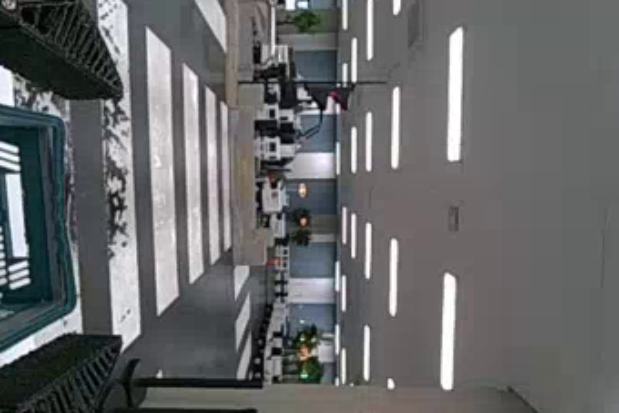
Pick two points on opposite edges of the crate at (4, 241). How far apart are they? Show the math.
Real span ~ 20.2 cm
Edge pixels: (5, 347), (8, 107)
Span in pixels = sqrt((8 - 5)**2 + (347 - 107)**2) = 240 px
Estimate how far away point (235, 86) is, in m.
6.28
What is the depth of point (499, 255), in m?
3.08
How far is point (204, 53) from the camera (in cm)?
474.9
